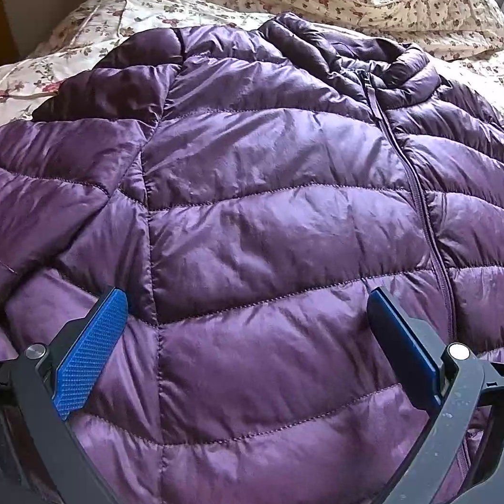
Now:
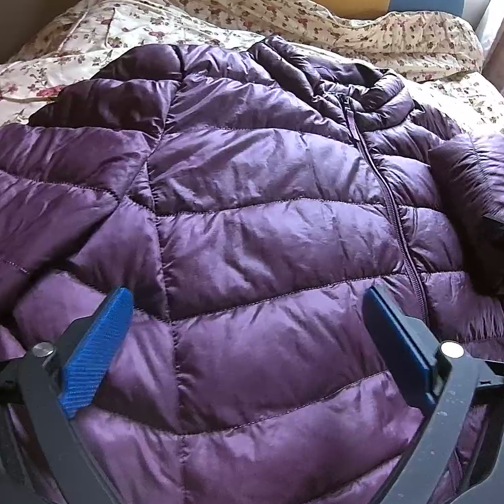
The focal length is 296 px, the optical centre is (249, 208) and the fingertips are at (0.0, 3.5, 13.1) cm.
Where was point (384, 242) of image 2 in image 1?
[407, 233]
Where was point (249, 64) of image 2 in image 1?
[257, 42]
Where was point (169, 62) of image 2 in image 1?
[170, 46]
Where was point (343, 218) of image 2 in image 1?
[360, 205]
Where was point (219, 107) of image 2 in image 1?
[224, 88]
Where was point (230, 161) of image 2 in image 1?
[232, 146]
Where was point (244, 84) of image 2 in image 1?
[251, 63]
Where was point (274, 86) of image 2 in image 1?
[285, 64]
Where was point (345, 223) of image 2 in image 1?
[362, 211]
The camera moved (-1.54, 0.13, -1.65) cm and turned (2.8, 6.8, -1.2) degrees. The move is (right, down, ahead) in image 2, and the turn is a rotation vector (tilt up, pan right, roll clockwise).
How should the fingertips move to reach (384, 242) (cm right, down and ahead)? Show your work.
In image 1: (407, 233)
Lens distortion: too large to triangulate
Depth by eye ≈ 16.7 cm
Right of the camera ≈ 8.2 cm
Down from the camera ≈ 2.1 cm
From the fingertips = (right, down, depth) - fingertips = (8.2, 2.1, 16.7) - (0.0, 3.5, 13.1) = (8.2, -1.4, 3.6) cm
Would the fingertips close on that exact spot? no
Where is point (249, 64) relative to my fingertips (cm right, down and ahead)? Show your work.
In image 1: (257, 42)
Lens distortion: too large to triangulate
Depth by eye ≈ 22.6 cm
Right of the camera ≈ 0.0 cm
Down from the camera ≈ -12.0 cm
From the fingertips = (right, down, depth) - fingertips = (0.0, -12.0, 22.6) - (0.0, 3.5, 13.1) = (0.0, -15.5, 9.5) cm
Would the fingertips close on that exact spot? no
